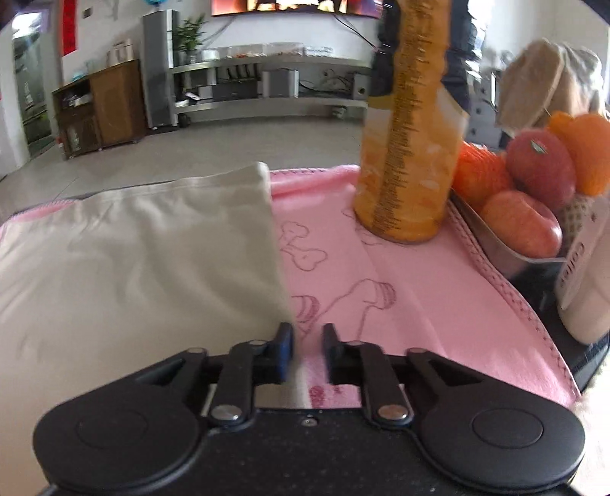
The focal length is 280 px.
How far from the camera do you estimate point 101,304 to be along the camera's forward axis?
16.9 centimetres

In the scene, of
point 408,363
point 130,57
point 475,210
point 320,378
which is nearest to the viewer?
point 408,363

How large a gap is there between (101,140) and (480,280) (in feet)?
7.693

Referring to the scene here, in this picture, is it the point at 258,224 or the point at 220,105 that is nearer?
the point at 258,224

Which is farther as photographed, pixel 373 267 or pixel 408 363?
pixel 373 267

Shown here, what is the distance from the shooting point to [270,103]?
1.689 metres

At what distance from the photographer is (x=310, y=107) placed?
5.971 feet

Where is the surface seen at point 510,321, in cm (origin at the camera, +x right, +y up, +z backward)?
(15.0, -4.3, -17.2)

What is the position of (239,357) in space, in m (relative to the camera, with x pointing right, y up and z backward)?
(-0.022, -0.029, -0.083)

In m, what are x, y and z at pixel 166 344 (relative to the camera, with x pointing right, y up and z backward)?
(-0.089, -0.049, -0.152)

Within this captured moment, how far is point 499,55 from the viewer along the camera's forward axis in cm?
147.4

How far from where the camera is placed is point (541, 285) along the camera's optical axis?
18.5cm

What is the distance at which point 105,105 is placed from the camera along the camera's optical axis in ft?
4.461

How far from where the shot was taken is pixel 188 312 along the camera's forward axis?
17.1 centimetres

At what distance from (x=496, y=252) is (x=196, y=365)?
8.82 inches

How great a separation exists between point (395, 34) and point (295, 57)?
180.6cm

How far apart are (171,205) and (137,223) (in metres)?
0.040

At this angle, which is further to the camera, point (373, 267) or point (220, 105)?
point (220, 105)

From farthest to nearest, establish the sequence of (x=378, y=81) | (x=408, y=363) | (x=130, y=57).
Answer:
1. (x=130, y=57)
2. (x=378, y=81)
3. (x=408, y=363)

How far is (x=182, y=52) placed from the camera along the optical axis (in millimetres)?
1422

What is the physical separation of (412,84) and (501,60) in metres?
2.581

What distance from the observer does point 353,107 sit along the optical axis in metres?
1.817

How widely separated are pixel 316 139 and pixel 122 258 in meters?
1.521
